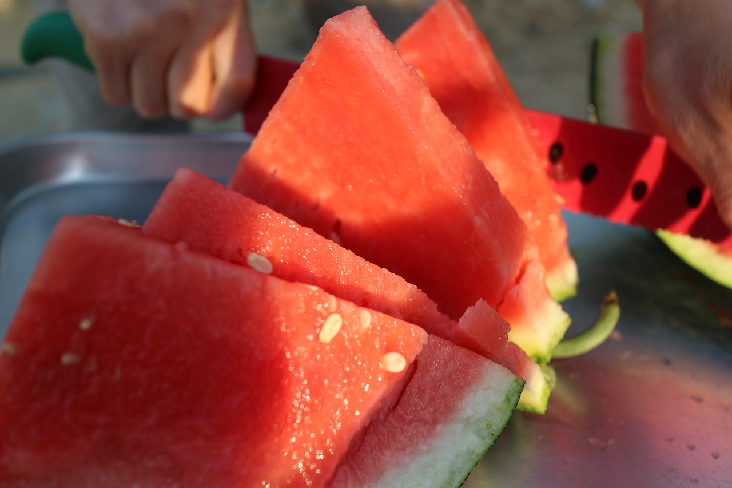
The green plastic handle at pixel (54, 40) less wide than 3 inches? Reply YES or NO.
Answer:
YES
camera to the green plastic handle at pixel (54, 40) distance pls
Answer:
around 16.9 inches
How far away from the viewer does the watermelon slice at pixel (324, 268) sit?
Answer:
around 10.6 inches
